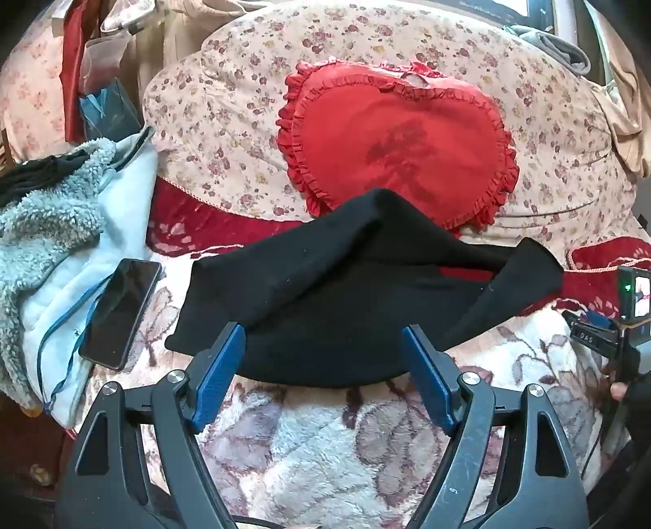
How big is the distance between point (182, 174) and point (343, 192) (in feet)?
1.128

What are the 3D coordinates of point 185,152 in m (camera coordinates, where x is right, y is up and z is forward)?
(-0.329, 0.274, 0.491)

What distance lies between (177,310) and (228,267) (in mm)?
80

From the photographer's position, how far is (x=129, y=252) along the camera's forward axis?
28.7 centimetres

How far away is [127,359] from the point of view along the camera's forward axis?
0.196 metres

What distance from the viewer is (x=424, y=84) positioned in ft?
0.922

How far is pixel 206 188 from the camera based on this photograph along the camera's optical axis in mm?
476

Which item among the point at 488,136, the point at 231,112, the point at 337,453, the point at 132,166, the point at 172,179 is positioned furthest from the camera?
the point at 231,112

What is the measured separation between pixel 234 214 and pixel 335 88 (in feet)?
0.887

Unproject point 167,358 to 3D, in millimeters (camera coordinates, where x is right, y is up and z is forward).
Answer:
(-150, -89, 197)

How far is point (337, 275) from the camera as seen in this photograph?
0.261 m

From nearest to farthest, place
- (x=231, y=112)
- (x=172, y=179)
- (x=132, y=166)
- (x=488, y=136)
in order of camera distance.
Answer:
1. (x=488, y=136)
2. (x=132, y=166)
3. (x=172, y=179)
4. (x=231, y=112)

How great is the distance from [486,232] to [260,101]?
0.579 meters

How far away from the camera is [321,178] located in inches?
15.24

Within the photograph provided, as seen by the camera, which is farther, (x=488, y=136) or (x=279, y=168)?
(x=279, y=168)

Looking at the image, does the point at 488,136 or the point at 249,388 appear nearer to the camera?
the point at 249,388

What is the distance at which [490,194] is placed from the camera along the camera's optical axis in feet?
1.135

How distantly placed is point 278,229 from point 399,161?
0.209m

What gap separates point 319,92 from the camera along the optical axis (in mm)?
324

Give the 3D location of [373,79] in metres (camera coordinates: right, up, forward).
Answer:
(0.077, 0.281, 0.294)

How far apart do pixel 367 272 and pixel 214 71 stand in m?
0.631

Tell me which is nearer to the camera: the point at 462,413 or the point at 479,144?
the point at 462,413

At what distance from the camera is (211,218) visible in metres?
0.397
